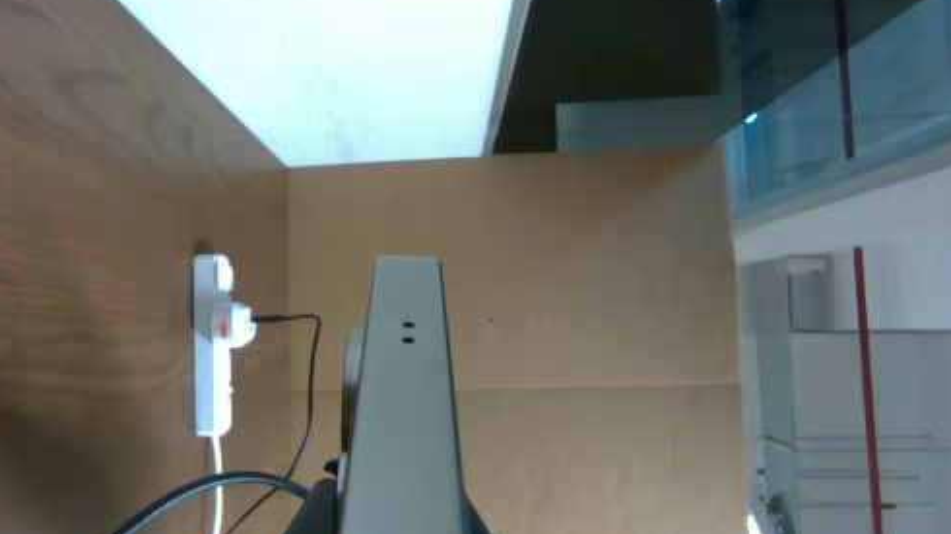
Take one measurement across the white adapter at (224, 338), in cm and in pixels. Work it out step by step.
Actual span ≈ 20.7 cm
Edges: (224, 257), (224, 433)
Span in the image = 433 - 257 = 176 px
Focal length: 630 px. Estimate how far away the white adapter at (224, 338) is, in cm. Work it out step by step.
Depth = focal length · actual span / span in the image = 630 · 20.7 / 176 = 74.1 cm
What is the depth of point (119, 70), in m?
0.57
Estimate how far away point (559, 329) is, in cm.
107.2
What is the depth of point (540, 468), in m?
1.06
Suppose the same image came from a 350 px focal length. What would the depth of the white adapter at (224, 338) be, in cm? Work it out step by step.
Depth = focal length · actual span / span in the image = 350 · 20.7 / 176 = 41.2 cm
